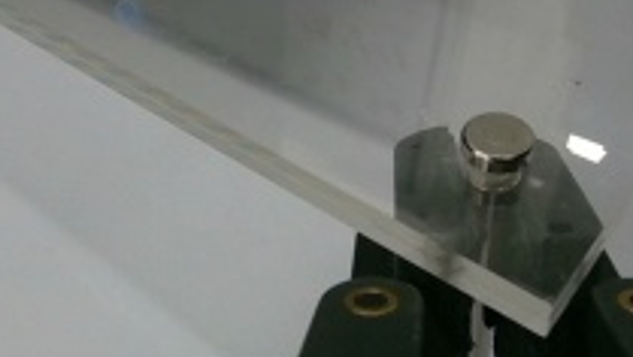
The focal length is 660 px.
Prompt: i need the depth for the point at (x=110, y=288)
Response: around 14.9 cm

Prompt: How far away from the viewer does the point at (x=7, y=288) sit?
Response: around 15.6 cm

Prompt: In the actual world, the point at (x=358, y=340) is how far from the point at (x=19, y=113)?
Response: around 15.1 cm

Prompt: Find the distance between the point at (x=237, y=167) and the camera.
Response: around 15.8 cm

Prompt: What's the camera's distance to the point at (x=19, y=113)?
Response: around 18.9 cm

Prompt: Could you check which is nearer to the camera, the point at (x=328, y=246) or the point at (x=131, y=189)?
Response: the point at (x=328, y=246)

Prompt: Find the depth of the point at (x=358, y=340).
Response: around 6.7 cm

